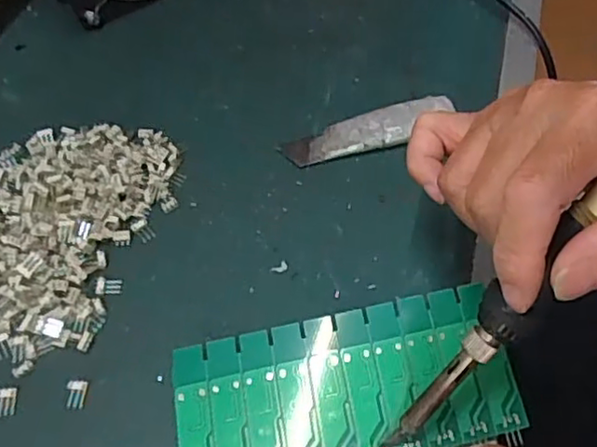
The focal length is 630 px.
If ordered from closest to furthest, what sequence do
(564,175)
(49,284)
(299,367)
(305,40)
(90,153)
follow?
1. (564,175)
2. (299,367)
3. (49,284)
4. (90,153)
5. (305,40)

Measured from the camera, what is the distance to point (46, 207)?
0.326 metres

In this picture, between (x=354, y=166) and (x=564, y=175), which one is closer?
(x=564, y=175)

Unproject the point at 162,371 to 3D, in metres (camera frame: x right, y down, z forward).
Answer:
(-0.057, 0.063, 0.291)

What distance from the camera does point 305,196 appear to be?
1.077 ft

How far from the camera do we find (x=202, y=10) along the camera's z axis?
0.407m

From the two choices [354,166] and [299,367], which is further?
[354,166]

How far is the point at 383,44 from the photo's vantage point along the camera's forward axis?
38.2 cm

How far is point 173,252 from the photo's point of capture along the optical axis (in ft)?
1.050

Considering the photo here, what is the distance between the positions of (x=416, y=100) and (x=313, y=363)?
15.9 centimetres

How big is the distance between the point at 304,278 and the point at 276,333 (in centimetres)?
3.6

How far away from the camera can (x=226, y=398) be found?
0.272 meters

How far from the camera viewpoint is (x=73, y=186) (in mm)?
330

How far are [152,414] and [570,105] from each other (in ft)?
0.693

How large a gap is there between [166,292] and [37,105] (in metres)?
0.144

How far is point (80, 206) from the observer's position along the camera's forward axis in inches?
12.82

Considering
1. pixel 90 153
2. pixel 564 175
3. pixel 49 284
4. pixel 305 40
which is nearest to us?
pixel 564 175

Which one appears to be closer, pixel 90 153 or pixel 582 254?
pixel 582 254

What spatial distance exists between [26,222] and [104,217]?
3.5 centimetres

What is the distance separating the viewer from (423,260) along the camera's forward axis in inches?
12.05

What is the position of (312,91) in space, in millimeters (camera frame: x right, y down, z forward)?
(10, -78, 364)

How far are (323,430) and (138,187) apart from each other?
0.511ft

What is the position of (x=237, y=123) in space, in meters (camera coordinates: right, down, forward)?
(-0.032, -0.057, 0.358)
